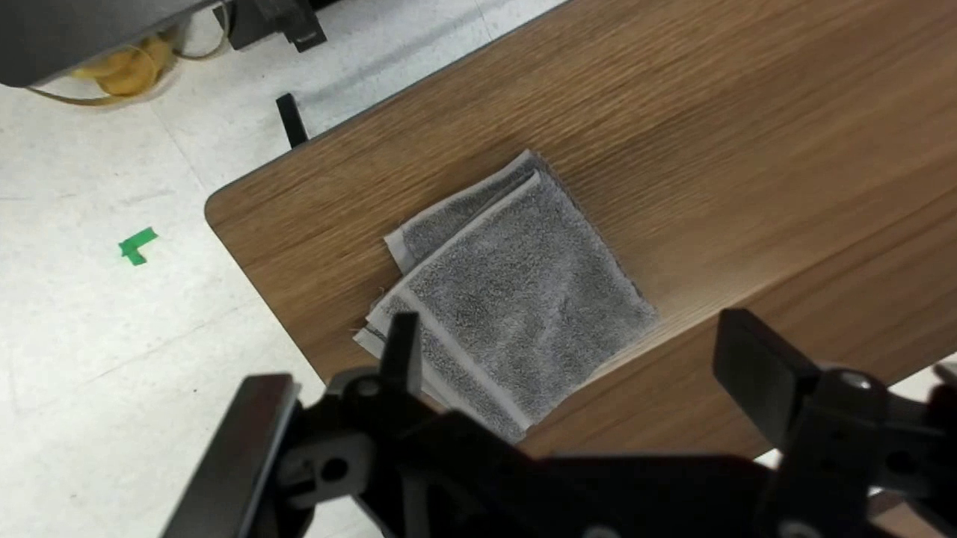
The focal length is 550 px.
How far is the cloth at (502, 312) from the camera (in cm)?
42.5
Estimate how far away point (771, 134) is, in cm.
41.2
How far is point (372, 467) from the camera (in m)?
0.114
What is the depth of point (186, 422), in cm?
121.4
